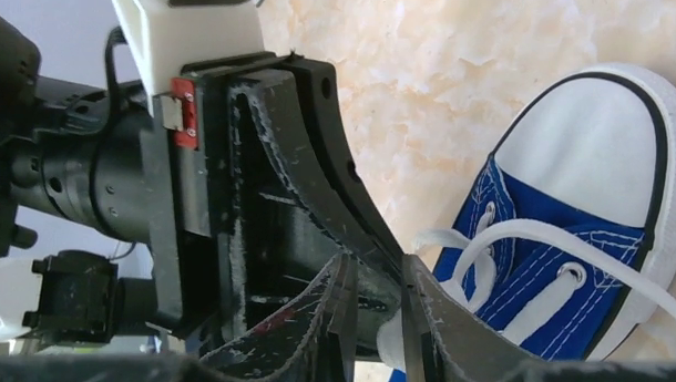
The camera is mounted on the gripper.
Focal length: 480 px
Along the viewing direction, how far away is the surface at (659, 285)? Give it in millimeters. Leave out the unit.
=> 156
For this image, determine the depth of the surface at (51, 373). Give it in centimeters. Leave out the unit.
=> 3.5
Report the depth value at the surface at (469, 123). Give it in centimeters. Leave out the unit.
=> 26.3
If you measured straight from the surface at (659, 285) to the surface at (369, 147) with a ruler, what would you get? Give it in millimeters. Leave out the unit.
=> 209
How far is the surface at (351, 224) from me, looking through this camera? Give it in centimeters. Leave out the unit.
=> 16.5
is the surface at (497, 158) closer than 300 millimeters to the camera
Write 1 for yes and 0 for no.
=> 1
